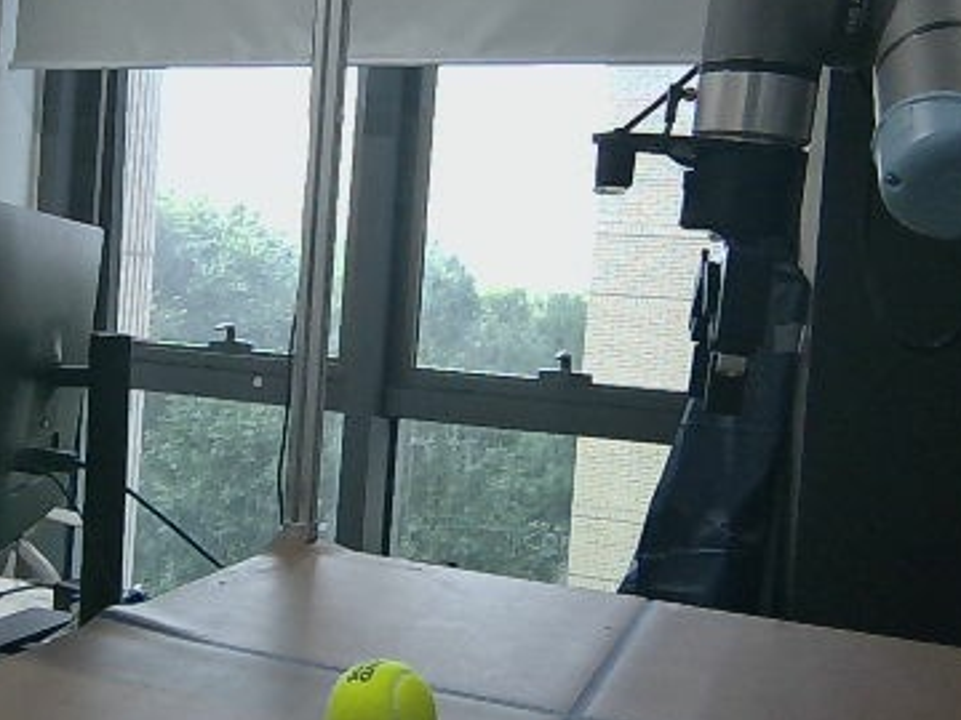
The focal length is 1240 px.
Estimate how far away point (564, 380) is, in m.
2.785
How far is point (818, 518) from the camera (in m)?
2.058
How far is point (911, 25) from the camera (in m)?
0.717
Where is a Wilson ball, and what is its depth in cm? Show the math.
Pixel: (383, 702)
Edge pixels: (330, 697), (434, 707)
Apparent size = sqrt((434 - 330)**2 + (707 - 697)**2) = 104 px
True size ~ 6.2 cm
Distance from the camera = focal length * true size / apparent size = 1240 * 6.2 / 104 = 73.9 cm
